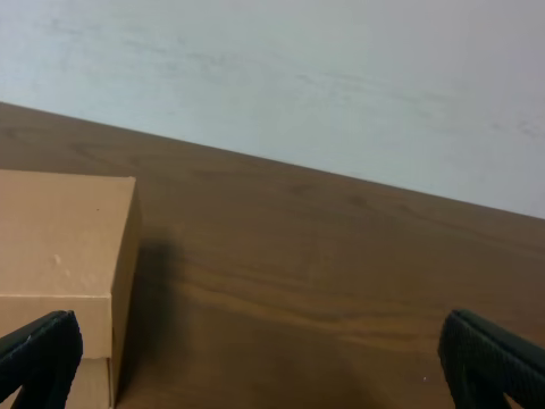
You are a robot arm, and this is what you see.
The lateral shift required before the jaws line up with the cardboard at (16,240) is 0.135 meters left.
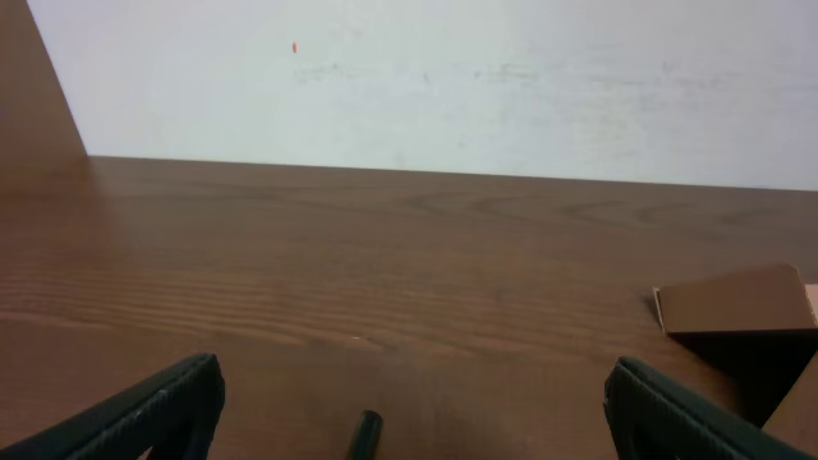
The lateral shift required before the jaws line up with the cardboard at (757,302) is 0.213 meters right.
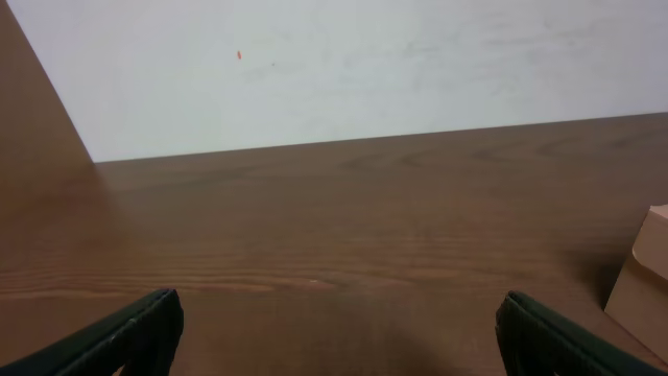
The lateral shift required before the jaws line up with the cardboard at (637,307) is 0.214 meters right.
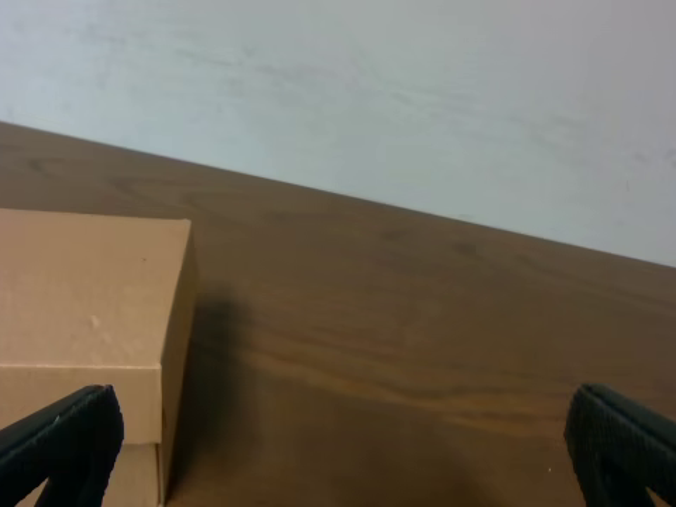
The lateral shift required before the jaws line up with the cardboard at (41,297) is 0.135 meters left.
